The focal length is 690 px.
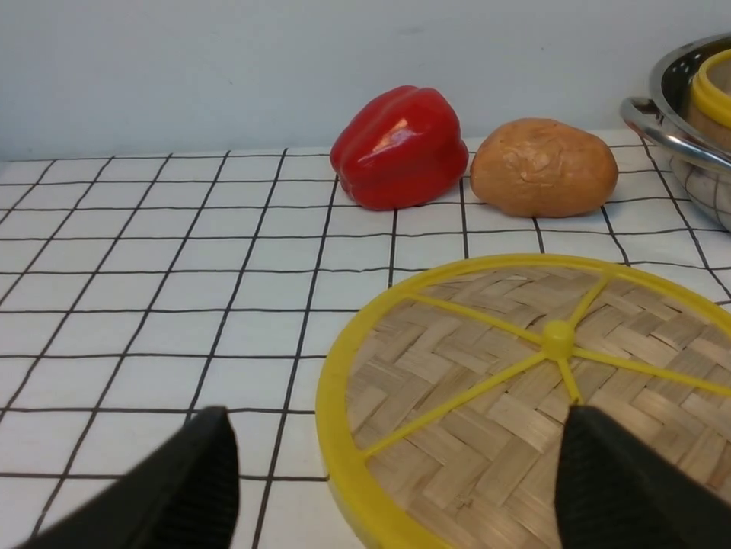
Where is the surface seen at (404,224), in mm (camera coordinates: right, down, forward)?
(24, -31, 421)

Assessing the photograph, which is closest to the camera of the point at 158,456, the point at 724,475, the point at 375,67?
the point at 158,456

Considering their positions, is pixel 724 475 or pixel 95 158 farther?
pixel 95 158

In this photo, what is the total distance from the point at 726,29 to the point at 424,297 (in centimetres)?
32.0

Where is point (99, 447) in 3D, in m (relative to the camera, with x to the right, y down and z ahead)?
(-0.115, 0.075, 0.300)

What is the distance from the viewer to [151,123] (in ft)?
1.721

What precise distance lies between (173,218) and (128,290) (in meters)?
0.074

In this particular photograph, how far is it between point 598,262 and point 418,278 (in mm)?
91

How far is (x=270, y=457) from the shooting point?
0.289m

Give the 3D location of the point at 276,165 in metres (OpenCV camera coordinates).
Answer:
(-0.064, -0.079, 0.497)

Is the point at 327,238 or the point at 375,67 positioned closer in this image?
the point at 327,238

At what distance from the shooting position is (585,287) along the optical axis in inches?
12.69

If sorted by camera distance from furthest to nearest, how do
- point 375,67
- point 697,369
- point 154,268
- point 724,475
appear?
point 375,67 → point 154,268 → point 697,369 → point 724,475

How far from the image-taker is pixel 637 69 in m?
0.493

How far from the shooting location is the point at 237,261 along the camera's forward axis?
0.404 metres

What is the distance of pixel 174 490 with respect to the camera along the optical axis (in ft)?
0.289

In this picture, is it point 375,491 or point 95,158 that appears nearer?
point 375,491

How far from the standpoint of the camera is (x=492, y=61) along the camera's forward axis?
492 mm

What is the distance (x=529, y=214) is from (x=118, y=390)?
0.245 m

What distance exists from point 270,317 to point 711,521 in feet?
0.975

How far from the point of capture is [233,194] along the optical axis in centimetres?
46.6

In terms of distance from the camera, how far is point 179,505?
0.294 feet

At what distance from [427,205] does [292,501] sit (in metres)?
0.222
